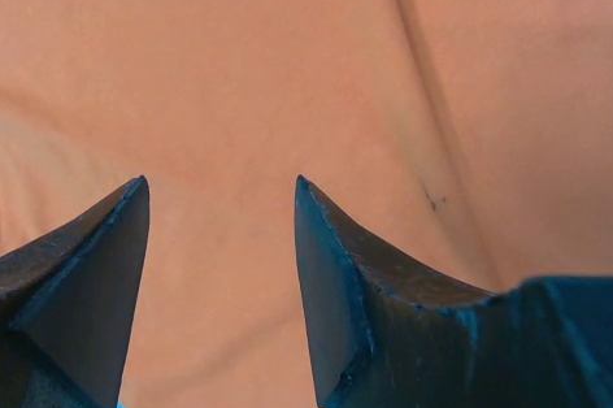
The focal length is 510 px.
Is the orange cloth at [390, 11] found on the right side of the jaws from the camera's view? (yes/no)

yes

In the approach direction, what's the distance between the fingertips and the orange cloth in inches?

3.8 in

